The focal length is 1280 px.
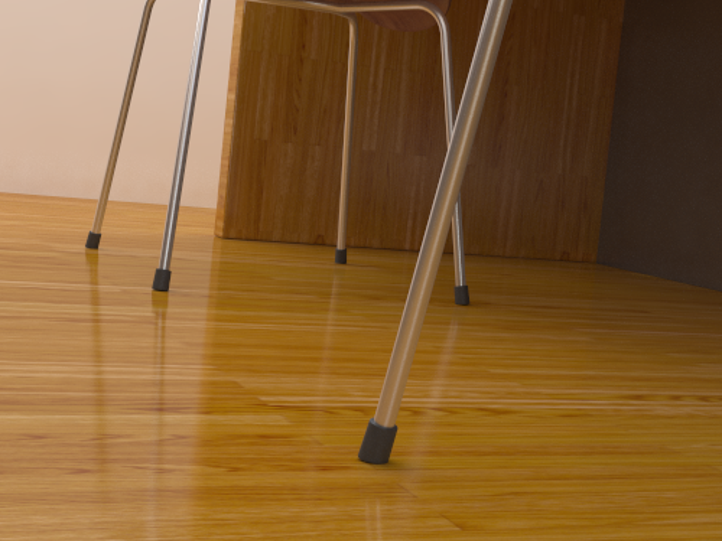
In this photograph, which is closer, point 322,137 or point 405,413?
point 405,413

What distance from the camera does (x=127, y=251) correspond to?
176 centimetres

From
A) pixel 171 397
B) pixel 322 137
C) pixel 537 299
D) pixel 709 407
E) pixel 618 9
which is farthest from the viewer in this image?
pixel 618 9

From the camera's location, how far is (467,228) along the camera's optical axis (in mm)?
2282

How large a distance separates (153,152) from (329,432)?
7.07 ft

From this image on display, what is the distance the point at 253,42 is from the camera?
2.10 metres

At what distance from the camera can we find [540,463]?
0.75 metres

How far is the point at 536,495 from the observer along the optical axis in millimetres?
679

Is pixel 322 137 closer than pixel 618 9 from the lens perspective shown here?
Yes

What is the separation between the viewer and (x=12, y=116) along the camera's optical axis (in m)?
2.74

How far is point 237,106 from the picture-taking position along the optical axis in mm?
2100

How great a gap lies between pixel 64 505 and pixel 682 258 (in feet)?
5.58

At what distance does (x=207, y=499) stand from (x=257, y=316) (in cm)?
64

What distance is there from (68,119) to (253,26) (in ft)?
2.73

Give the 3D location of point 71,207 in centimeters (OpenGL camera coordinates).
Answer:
(-56, 12, -252)

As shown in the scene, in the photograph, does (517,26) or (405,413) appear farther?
(517,26)

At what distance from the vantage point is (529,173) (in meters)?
2.32

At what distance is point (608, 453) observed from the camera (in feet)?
2.61

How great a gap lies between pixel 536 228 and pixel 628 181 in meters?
0.19

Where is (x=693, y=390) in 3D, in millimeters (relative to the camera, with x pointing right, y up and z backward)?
(278, -100, -1062)

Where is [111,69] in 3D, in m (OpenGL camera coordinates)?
(-0.54, 0.44, -2.81)

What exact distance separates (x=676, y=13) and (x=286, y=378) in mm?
1482

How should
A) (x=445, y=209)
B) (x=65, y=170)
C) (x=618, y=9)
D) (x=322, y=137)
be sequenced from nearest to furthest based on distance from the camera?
(x=445, y=209) < (x=322, y=137) < (x=618, y=9) < (x=65, y=170)
